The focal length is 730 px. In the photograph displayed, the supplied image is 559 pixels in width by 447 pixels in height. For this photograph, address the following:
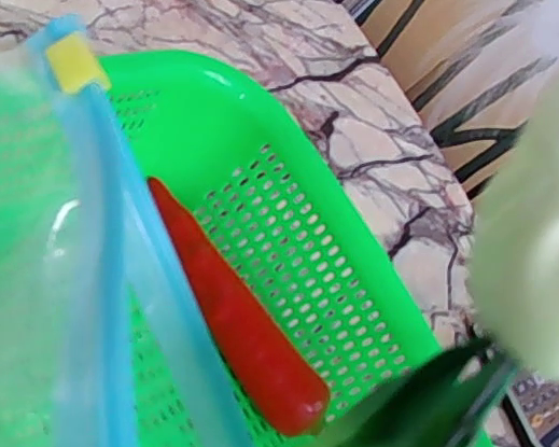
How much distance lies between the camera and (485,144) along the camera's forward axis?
808 millimetres

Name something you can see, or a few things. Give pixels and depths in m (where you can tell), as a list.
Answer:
- light-blue zipper [111, 288]
- red chili [236, 319]: 0.414 m

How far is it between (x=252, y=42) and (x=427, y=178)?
221mm

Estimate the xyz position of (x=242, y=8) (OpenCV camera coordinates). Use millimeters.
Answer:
(-30, -209, 676)

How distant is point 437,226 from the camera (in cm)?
68.6

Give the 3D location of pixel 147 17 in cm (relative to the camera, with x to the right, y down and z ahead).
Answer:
(-10.4, -17.1, 57.0)

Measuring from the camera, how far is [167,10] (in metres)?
0.594

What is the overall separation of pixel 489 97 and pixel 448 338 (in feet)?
1.078

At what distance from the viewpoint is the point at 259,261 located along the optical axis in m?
0.445

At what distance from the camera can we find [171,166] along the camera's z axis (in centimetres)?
44.6

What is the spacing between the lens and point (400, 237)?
24.77 inches

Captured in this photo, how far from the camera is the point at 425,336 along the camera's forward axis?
0.401 metres

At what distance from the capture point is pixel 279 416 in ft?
1.314

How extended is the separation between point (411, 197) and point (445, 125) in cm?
19.7

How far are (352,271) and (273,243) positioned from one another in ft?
0.177
